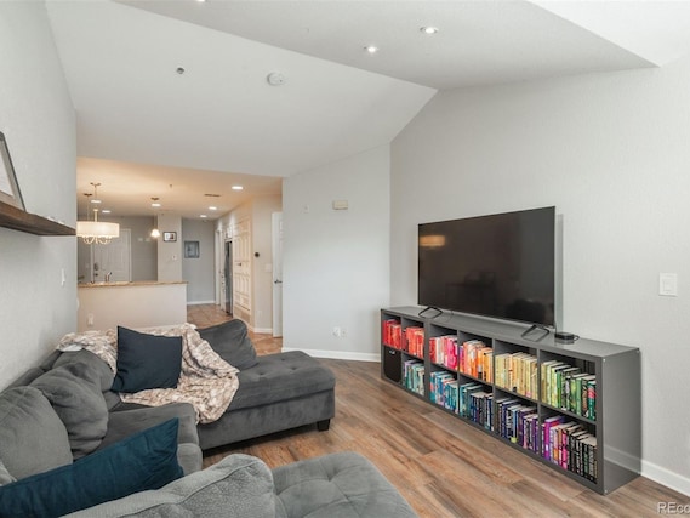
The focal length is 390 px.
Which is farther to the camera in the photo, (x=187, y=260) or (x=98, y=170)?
(x=187, y=260)

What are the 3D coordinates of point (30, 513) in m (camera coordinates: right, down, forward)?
(-0.71, 0.58, 0.89)

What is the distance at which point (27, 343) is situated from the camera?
2024 mm

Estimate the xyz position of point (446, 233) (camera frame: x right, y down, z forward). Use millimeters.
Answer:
(926, -231, 3526)

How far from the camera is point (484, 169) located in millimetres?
3420

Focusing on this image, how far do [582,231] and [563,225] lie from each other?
0.49 feet

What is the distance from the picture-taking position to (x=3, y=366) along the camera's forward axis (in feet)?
5.58

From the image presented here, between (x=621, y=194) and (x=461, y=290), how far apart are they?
53.8 inches

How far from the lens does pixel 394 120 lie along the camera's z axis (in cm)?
434

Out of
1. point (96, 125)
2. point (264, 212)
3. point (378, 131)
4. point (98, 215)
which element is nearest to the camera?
point (96, 125)

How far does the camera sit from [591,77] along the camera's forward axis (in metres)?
2.58

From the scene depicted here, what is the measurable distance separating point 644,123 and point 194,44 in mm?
3083

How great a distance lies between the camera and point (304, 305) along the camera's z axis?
5.21m

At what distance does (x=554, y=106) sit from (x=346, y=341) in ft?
11.3

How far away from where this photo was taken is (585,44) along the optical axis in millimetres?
2163

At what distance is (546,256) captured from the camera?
8.66 feet

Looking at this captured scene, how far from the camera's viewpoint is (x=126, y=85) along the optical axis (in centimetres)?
323

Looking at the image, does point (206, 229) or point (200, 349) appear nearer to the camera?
point (200, 349)

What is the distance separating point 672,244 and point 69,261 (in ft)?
13.9

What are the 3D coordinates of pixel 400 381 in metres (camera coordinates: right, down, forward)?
(0.56, 1.23, 3.90)

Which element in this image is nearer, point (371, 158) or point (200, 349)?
point (200, 349)

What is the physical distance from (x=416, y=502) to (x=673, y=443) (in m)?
1.50

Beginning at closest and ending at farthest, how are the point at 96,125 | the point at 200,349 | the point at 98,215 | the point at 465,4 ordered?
1. the point at 465,4
2. the point at 200,349
3. the point at 96,125
4. the point at 98,215
